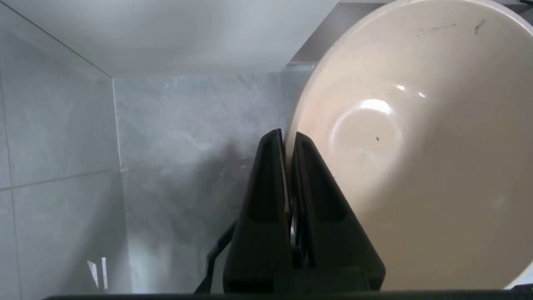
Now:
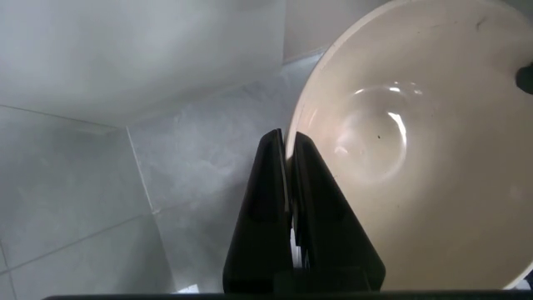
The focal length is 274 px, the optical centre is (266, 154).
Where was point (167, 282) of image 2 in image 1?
[122, 240]
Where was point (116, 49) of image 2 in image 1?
[177, 12]
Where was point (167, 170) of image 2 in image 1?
[146, 132]
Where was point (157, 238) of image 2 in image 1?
[121, 196]
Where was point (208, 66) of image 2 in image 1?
[232, 48]
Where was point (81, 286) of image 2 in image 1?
[60, 223]
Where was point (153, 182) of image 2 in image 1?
[128, 141]
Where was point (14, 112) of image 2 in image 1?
[39, 35]
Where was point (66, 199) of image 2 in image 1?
[59, 135]
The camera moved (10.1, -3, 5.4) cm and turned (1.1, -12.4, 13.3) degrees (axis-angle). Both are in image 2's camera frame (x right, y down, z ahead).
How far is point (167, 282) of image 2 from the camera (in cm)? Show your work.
In image 1: (122, 240)
Lens distortion: small
With the camera's turn undone = (122, 240) rotated by (-1.1, 12.4, -13.3) degrees = (212, 261)
Shift in x = 212 - 167 = 45 px
Pixels from centre = 212 - 266 = -54 px
Depth = (focal length * move right - pixels from centre * move ahead) / shift = (274 * 10.1 - (-54) * 5.4) / 45 = (2767.4 - (-291.6)) / 45 = 3059 / 45 = 68.0 cm
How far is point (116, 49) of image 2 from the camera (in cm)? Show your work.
In image 1: (177, 12)
Lens distortion: small
With the camera's turn undone = (177, 12) rotated by (-1.1, 12.4, -13.3) degrees = (212, 42)
Shift in x = 212 - 116 = 96 px
Pixels from centre = 212 - 266 = -54 px
Depth = (focal length * move right - pixels from centre * move ahead) / shift = (274 * 10.1 - (-54) * 5.4) / 96 = (2767.4 - (-291.6)) / 96 = 3059 / 96 = 31.9 cm
